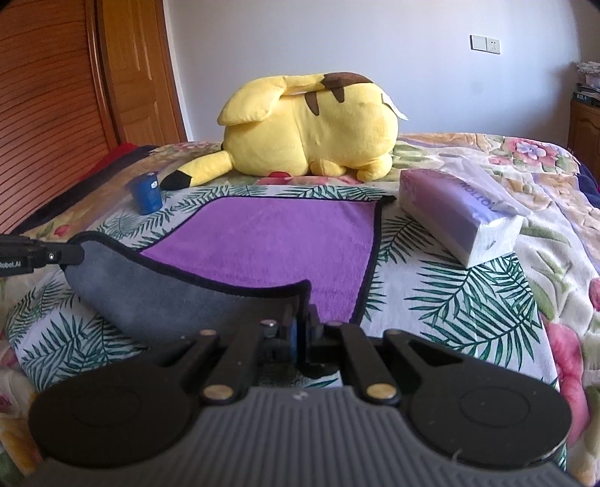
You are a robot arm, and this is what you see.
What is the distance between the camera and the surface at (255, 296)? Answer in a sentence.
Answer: The depth is 175 mm.
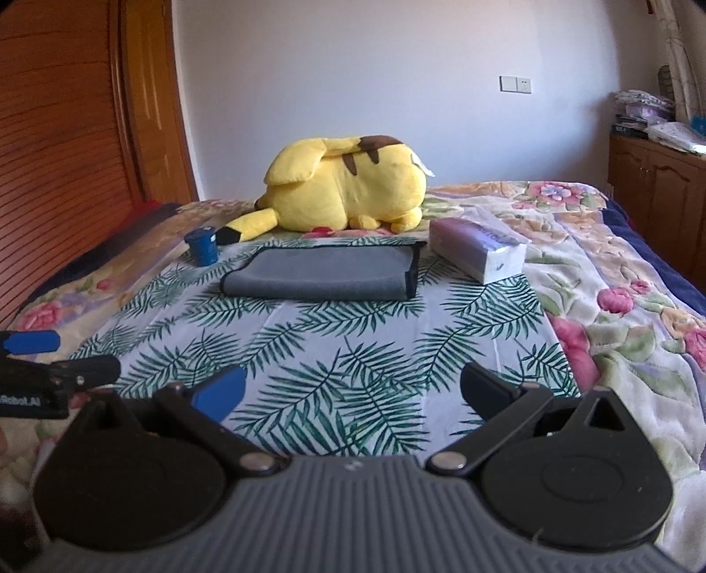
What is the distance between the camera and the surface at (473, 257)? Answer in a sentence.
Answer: The depth is 461 mm.
